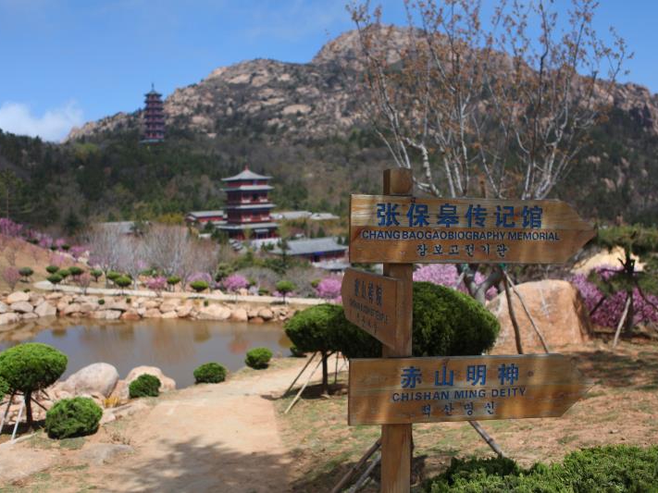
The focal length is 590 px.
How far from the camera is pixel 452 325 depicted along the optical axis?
18.2 ft

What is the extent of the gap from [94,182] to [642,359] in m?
59.3

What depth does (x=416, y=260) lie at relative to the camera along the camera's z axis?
3215 mm

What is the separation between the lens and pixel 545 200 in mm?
3409

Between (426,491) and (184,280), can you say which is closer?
(426,491)

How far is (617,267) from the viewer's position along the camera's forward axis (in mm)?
12133

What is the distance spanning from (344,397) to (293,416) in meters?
1.06

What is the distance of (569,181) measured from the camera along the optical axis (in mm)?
40816

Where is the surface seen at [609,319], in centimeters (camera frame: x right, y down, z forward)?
(542, 141, 1135)

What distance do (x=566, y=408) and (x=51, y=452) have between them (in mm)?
6320

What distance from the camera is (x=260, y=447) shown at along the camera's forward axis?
23.3 ft

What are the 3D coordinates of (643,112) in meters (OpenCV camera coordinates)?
(36.01, -15.36, 67.27)

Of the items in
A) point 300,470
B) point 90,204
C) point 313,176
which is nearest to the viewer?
point 300,470

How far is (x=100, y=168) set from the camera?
6465 centimetres

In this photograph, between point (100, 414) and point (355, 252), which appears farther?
point (100, 414)

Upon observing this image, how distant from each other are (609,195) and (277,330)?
3188 centimetres

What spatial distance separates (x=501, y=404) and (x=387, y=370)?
66 centimetres

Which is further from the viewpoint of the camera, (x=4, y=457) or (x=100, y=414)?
(x=100, y=414)

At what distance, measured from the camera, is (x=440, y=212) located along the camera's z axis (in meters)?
3.20

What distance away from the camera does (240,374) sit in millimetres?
13586

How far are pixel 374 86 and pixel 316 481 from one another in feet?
25.4

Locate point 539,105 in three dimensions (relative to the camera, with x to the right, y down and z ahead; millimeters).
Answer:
(3576, -2395, 9999)

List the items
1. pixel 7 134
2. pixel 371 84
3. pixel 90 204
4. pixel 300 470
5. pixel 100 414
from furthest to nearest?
pixel 7 134
pixel 90 204
pixel 371 84
pixel 100 414
pixel 300 470
